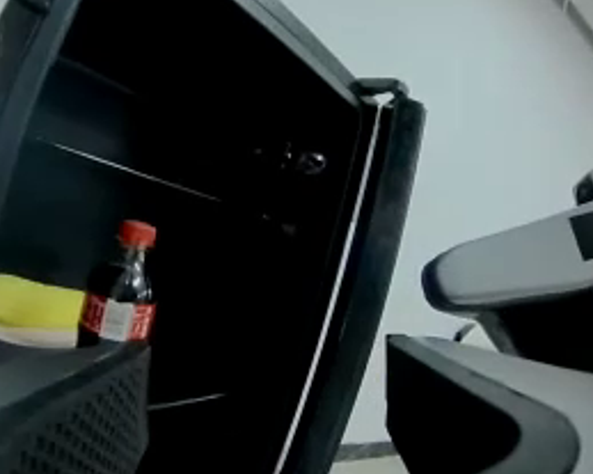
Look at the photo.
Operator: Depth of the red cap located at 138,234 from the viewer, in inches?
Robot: The camera is 10.5 in from the red cap located at 138,234.
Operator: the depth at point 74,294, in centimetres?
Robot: About 38.1 cm.
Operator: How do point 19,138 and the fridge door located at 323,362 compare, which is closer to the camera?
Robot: Point 19,138 is nearer the lens.
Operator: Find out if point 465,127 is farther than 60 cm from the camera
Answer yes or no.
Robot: yes
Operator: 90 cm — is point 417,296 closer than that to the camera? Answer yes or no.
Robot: no
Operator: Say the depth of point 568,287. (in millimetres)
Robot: Close to 122 mm.
